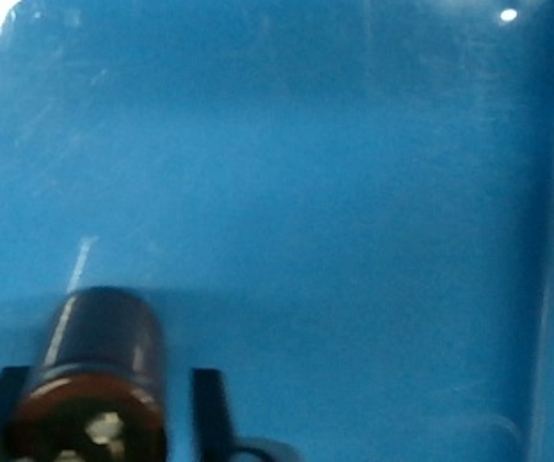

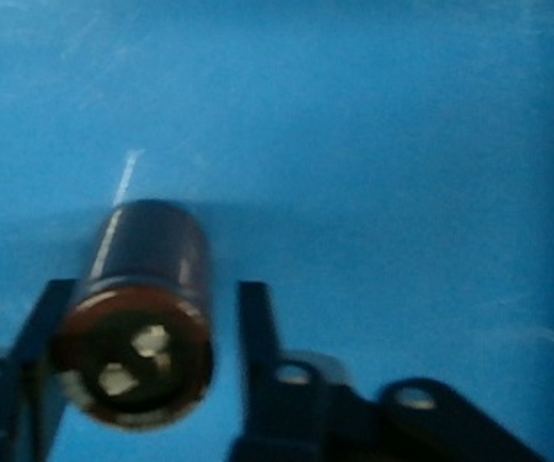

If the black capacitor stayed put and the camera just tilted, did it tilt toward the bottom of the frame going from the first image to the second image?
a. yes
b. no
a
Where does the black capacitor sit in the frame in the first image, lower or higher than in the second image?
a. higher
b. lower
b
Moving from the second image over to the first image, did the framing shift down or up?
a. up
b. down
a
